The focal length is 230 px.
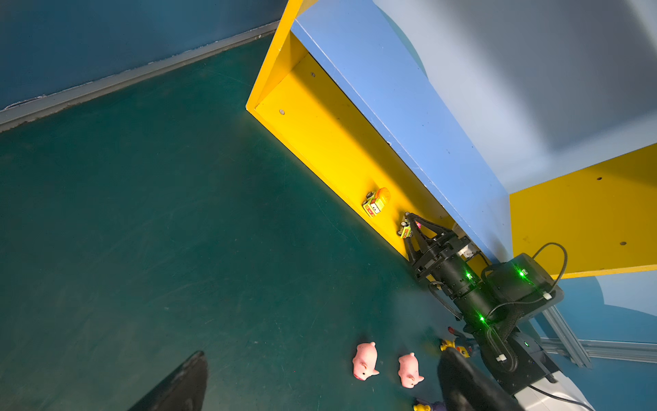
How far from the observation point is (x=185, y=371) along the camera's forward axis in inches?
3.08

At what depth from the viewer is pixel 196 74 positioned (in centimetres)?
31.0

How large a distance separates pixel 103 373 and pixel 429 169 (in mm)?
401

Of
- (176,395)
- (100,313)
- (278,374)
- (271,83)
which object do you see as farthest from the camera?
(271,83)

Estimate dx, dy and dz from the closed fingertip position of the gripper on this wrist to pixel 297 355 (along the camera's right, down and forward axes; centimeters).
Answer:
(-3.3, 10.6, 19.7)

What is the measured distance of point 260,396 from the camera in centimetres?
25.8

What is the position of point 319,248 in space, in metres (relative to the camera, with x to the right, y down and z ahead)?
(-0.007, 0.036, 0.351)

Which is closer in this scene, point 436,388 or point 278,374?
point 278,374

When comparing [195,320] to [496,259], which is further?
[496,259]

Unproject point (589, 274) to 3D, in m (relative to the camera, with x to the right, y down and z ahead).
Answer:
(0.370, 0.066, 0.321)

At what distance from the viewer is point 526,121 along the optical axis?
458mm

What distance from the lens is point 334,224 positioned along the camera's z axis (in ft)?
1.243

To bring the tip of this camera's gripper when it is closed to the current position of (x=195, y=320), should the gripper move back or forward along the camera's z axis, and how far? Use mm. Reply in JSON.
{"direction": "forward", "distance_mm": 147}

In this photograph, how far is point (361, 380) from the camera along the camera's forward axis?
12.73 inches

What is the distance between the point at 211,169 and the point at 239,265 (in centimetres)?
11.8

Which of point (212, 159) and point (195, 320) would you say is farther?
point (212, 159)

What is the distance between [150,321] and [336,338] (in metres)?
0.223

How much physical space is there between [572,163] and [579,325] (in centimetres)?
54.9

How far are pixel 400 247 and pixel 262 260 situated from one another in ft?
0.888

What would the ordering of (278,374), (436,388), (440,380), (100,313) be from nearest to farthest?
(440,380)
(100,313)
(278,374)
(436,388)

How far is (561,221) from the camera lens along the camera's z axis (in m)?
0.384

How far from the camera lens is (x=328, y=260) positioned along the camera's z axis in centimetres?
35.4

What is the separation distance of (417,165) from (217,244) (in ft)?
0.880

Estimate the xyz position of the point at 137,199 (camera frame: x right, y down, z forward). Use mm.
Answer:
(-195, -24, 240)

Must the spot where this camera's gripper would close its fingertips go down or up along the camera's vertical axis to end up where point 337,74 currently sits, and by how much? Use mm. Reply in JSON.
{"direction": "up", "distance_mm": 207}

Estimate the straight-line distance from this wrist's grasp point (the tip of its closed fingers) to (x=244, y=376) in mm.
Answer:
210

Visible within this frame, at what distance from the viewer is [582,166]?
0.462m
